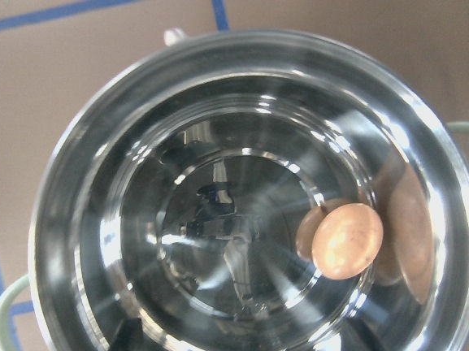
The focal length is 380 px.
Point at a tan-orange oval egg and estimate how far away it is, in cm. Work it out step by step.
Position in the image: (347, 243)
Edges: (319, 269), (376, 212)
Size in pixels = √((376 − 319)² + (269 − 212)²) = 81 px
True size ≈ 5.8 cm
Depth = focal length × true size ÷ size in pixels = 380 × 5.8 ÷ 81 = 27.2 cm
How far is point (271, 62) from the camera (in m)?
0.203
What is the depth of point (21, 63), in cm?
30.6
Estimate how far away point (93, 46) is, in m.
0.307
